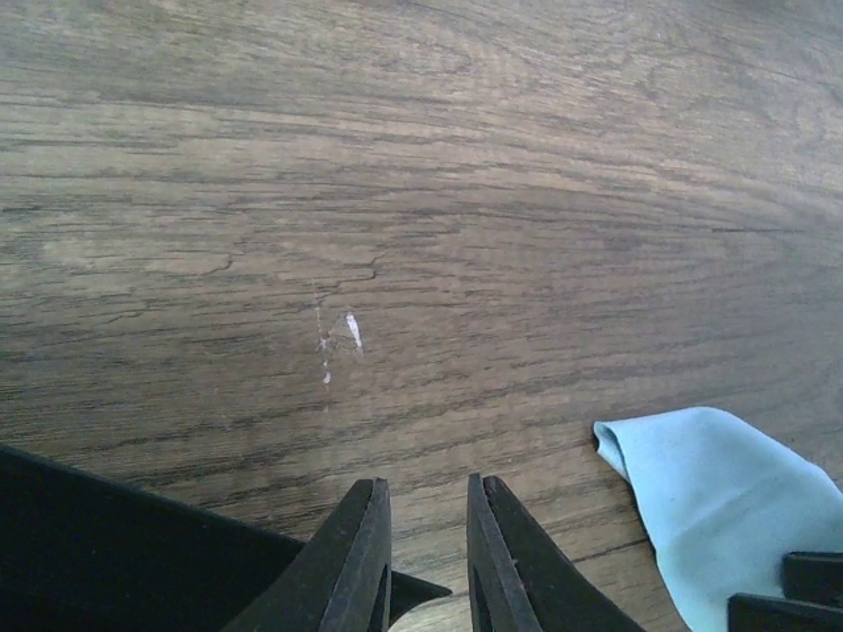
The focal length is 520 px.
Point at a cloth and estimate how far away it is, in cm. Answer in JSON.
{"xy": [730, 500], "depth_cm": 18.4}
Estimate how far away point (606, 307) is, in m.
0.207
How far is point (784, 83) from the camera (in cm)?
32.1
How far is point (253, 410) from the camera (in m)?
0.144
